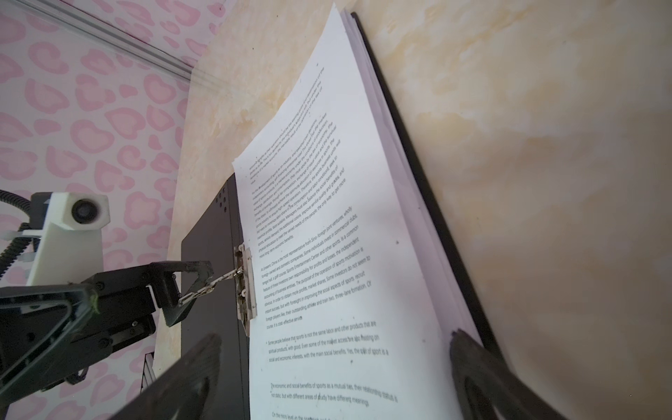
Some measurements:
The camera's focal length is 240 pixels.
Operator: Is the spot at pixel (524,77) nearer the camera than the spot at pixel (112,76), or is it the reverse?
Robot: the spot at pixel (524,77)
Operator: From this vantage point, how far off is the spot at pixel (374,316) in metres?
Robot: about 0.143 metres
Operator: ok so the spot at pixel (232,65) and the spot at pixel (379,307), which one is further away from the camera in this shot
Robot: the spot at pixel (232,65)
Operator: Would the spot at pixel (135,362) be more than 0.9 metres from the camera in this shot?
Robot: no
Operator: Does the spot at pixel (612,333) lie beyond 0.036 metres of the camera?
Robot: yes
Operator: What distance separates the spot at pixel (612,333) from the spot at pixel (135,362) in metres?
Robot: about 0.862 metres
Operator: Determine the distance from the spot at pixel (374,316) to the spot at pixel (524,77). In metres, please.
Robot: about 0.137 metres
